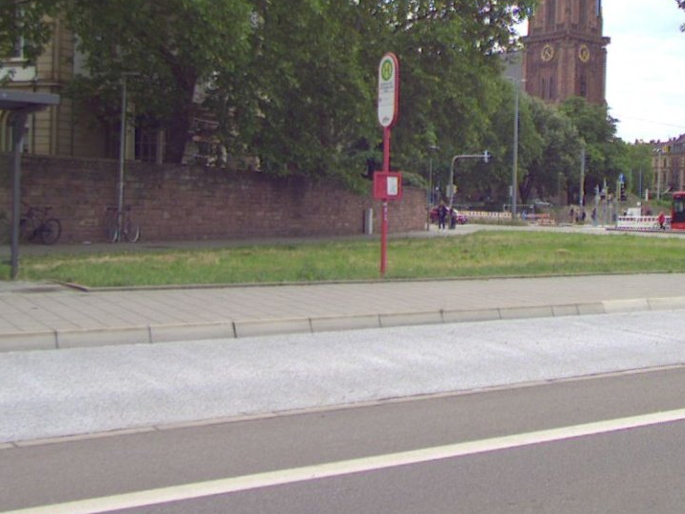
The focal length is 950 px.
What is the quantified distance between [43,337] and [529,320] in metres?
6.31

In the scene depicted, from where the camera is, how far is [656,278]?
57.1 ft

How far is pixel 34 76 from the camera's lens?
1655 inches

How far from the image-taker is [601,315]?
44.3 feet

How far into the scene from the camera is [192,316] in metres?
10.9

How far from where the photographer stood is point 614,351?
10747 mm

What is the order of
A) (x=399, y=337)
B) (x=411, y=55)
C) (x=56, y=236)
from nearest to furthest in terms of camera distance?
1. (x=399, y=337)
2. (x=56, y=236)
3. (x=411, y=55)

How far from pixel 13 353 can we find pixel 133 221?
18760 millimetres

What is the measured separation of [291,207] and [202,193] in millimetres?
5855

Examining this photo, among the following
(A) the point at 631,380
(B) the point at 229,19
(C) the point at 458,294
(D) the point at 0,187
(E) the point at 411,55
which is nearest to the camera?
(A) the point at 631,380

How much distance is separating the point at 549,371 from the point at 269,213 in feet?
84.1

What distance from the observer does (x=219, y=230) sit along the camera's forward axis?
31564mm

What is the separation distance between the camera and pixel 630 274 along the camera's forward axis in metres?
17.9

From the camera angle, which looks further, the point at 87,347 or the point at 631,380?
the point at 87,347

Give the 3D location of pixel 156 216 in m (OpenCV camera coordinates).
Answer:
(-5.60, -1.18, 28.75)

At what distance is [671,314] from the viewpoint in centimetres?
1401

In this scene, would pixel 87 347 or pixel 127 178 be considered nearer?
pixel 87 347

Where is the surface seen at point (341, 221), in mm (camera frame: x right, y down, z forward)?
(-48, -1452, 40122)

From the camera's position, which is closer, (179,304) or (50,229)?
(179,304)

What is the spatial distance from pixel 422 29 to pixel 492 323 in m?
34.7

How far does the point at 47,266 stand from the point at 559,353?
10497 mm

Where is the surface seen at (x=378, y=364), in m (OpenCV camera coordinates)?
(0.36, 1.03, 9.47)

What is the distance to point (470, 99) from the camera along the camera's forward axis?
37420mm
